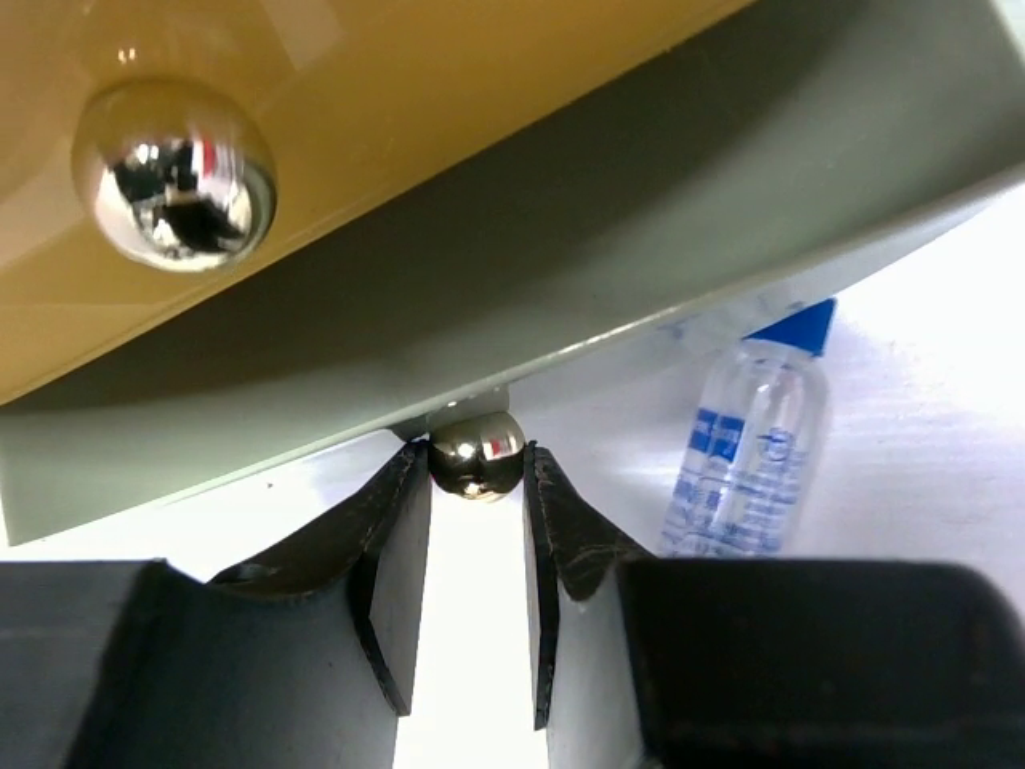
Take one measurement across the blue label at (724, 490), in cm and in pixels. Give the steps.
Physical span ~ 3.4 cm
Edges: (677, 476), (789, 509)
Span in pixels = sqrt((789 - 677)**2 + (509 - 476)**2) = 117 px
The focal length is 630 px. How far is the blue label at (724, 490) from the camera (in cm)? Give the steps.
Depth = focal length * physical span / span in pixels = 630 * 3.4 / 117 = 18.3 cm
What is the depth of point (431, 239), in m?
0.118
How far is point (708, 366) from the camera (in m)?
0.195
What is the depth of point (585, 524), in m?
0.094
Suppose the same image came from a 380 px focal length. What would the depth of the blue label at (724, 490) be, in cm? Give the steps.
Depth = focal length * physical span / span in pixels = 380 * 3.4 / 117 = 11.0 cm
